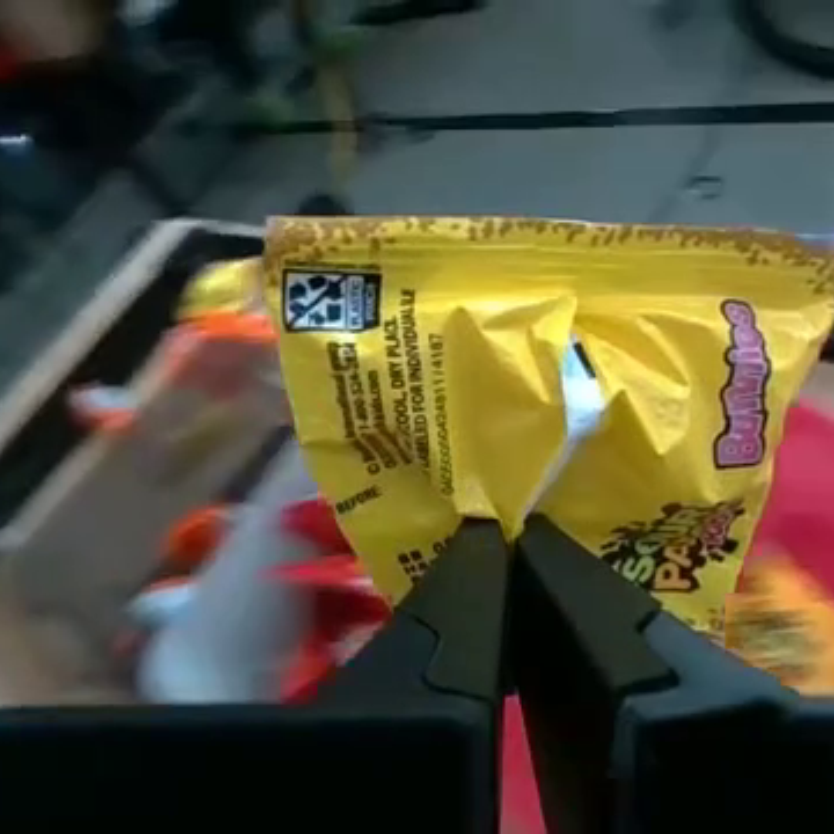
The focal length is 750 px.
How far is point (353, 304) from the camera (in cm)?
10.4
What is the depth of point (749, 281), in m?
0.108
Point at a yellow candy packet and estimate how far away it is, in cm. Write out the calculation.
Pixel: (545, 367)
Endpoints: (292, 409), (780, 433)
Span in the image = √((780 - 292)² + (433 - 409)²) = 489 px
True span ≈ 7.0 cm
Depth = focal length · true span / span in the image = 750 · 7.0 / 489 = 10.7 cm
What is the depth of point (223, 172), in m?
3.079
